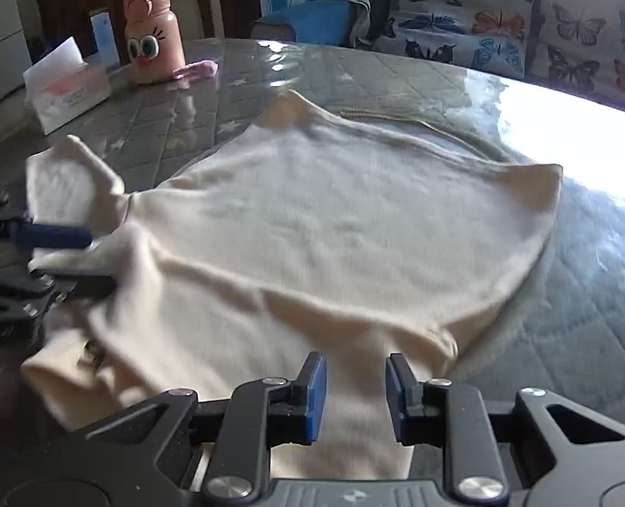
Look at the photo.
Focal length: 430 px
Operator: Which is farther from the spot the photo was taken from, the spot at (342, 29) or the spot at (379, 77)?
Robot: The spot at (342, 29) is farther.
Operator: Give me the range from the camera to the spot at (65, 431). Measure in m. Round it.
Robot: It's about 0.19 metres away.
Operator: What's the camera's distance to the spot at (519, 88), in m? Round it.
Robot: Its depth is about 0.46 metres.
Operator: Can you tell how much farther the camera is from the spot at (102, 99) than from the spot at (259, 292), in m? Round it.
Robot: The gap is 0.31 metres.
Operator: I'm wondering how far the spot at (65, 431) is from the spot at (259, 292). Measure in m. Round it.
Robot: That's roughly 0.14 metres.
Operator: In this picture, how far from the camera is the spot at (457, 62), in m? Round it.
Robot: About 1.38 metres from the camera.
Operator: Please compute the straight-line distance between the spot at (457, 62) and the spot at (342, 29). Measure in m. Round it.
Robot: It comes to 0.49 metres.
